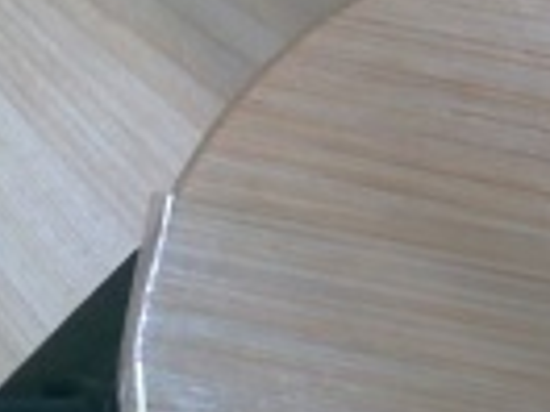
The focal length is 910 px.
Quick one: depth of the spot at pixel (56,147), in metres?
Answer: 0.319 metres.
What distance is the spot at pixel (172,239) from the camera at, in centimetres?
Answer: 8.6 centimetres.
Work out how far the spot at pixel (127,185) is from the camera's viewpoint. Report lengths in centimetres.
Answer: 31.2 centimetres.
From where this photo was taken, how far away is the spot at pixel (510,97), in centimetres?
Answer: 8.0 centimetres.
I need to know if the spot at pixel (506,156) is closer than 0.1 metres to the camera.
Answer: Yes.
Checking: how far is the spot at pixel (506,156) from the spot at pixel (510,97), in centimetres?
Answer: 0.5 centimetres.
